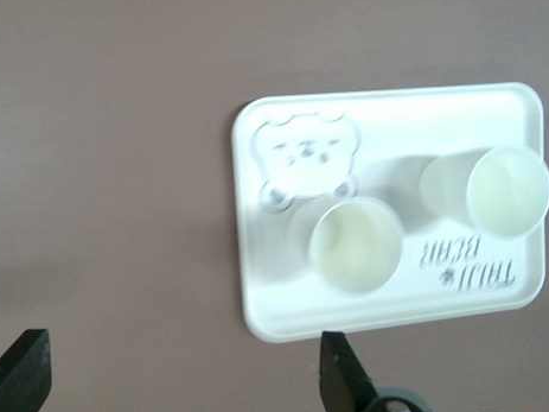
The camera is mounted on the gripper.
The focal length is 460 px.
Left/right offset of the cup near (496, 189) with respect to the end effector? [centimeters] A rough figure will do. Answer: right: 26 centimeters
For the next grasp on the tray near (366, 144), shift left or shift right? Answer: right
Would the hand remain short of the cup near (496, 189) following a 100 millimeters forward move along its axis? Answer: yes
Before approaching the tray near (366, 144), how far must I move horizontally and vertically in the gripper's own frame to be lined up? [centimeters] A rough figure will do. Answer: right: 15 centimeters, up: 7 centimeters
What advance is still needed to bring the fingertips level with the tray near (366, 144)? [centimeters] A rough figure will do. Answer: roughly 27 centimeters
